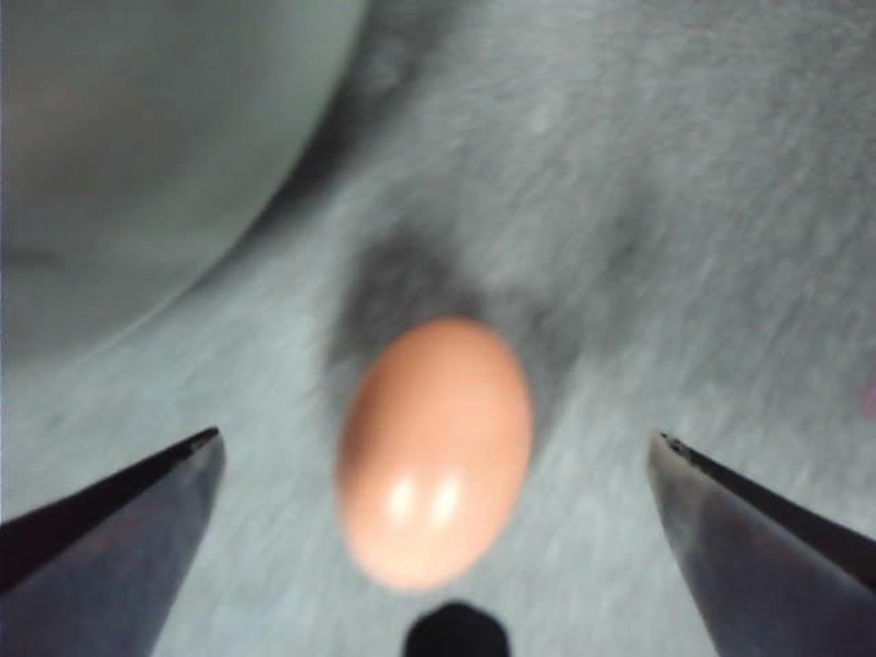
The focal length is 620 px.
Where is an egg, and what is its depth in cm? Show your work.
Location: (434, 452)
Opposite edges: (392, 588), (474, 322)
Size in the image = sqrt((474 - 392)**2 + (588 - 322)**2) = 278 px
Actual size ~ 6.1 cm
Distance from the camera = focal length * actual size / size in the image = 620 * 6.1 / 278 = 13.6 cm
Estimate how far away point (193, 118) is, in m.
0.152
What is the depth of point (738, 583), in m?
0.102
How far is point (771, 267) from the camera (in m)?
0.149
